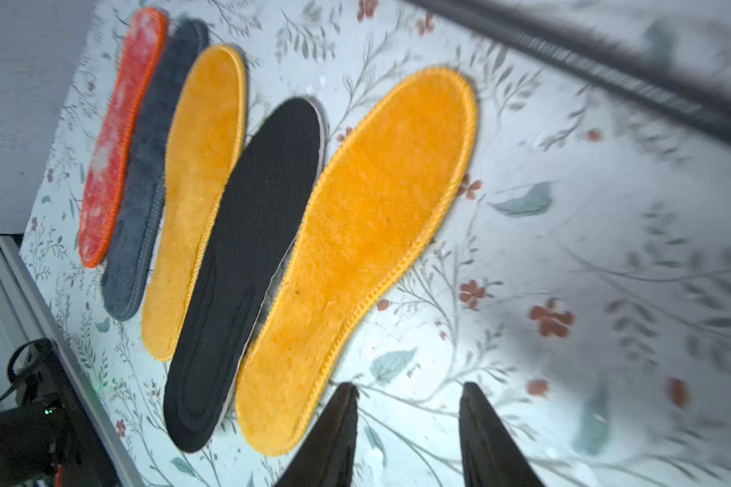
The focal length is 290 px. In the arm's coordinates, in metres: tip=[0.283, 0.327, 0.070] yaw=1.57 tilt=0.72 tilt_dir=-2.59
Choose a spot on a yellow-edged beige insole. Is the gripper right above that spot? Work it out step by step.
Yellow-edged beige insole: at (388, 182)
Going straight down, the gripper lands at: (457, 356)
Error right in the image ≈ -0.036 m
Error up in the image ≈ 0.085 m
Image right, in the arm's axes = (cos(yaw), sin(yaw)) = (cos(1.57), sin(1.57)) = (0.001, 1.000)
Image up, in the arm's axes = (-sin(yaw), cos(yaw)) = (-1.000, 0.001)
Move = error right × image right + error up × image up = -0.036 × (0.001, 1.000) + 0.085 × (-1.000, 0.001) = (-0.085, -0.036) m
Target = tip + move = (0.283, 0.327) + (-0.085, -0.036) = (0.198, 0.291) m
Distance to move = √((-0.085)² + (-0.036)²) = 0.092 m
Lined up (within 0.02 m)? 0.092 ≥ 0.02, so no
